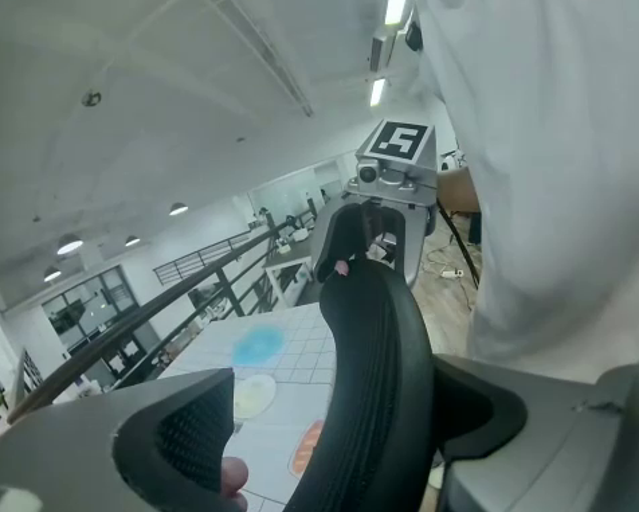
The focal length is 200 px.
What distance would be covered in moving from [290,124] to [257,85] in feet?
5.71

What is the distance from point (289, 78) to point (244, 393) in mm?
3893

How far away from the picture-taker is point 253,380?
0.55 metres

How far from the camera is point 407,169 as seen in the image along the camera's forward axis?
201 mm

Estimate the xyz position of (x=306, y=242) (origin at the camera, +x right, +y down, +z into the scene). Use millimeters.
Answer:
(-148, -156, 2347)

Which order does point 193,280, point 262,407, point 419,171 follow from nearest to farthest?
point 419,171 → point 262,407 → point 193,280

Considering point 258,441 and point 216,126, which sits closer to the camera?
point 258,441

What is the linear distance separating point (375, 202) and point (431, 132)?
10.8 cm

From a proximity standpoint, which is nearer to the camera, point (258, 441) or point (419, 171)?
point (419, 171)

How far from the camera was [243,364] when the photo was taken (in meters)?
0.64

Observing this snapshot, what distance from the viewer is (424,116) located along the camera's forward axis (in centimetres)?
403.8

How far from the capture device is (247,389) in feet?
1.72

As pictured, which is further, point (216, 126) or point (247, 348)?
point (216, 126)

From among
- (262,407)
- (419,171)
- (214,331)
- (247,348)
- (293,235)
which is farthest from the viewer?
(293,235)

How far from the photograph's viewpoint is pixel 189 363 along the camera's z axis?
0.74 metres

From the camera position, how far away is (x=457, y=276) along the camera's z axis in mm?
1885

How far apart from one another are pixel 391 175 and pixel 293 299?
245.6 cm

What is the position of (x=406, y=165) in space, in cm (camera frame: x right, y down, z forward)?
(9.3, -9.7, 19.8)

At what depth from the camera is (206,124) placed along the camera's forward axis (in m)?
3.17

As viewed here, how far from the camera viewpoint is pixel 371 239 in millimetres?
249

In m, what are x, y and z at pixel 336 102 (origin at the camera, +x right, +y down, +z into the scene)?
(0.388, -3.634, 4.144)

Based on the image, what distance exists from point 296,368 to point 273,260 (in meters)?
1.65

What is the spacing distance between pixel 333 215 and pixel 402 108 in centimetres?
561.3
